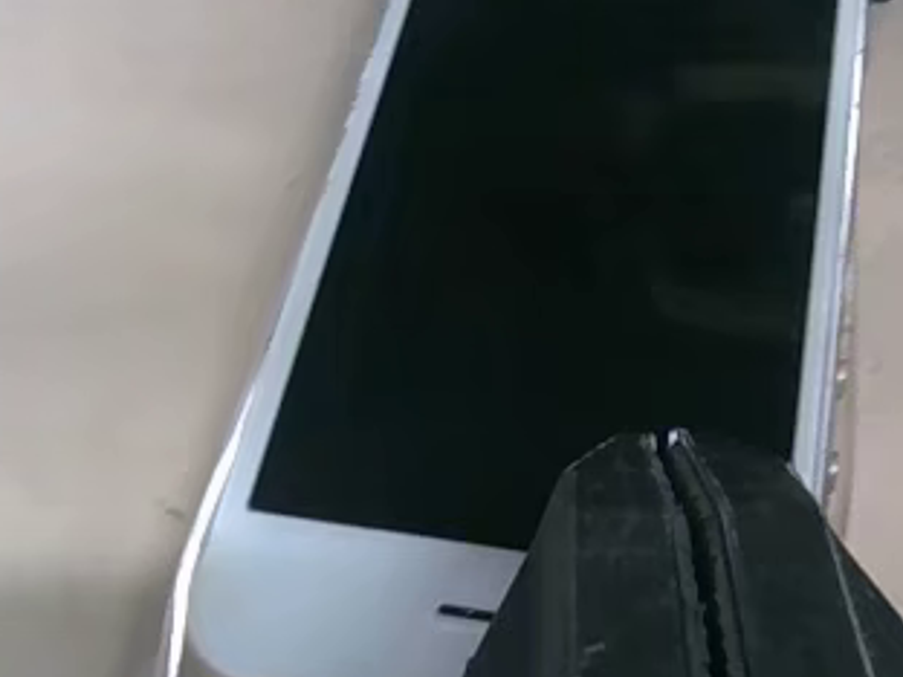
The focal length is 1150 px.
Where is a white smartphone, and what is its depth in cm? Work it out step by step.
Position in the image: (574, 244)
Edges: (329, 178), (836, 360)
Size in the image = √((836 − 329)² + (360 − 178)²) = 539 px
Physical size ≈ 5.7 cm
Depth = focal length × physical size / size in the image = 1150 × 5.7 / 539 = 12.2 cm
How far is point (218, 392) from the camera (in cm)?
11.6
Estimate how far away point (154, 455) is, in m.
0.112
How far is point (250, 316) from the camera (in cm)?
12.0
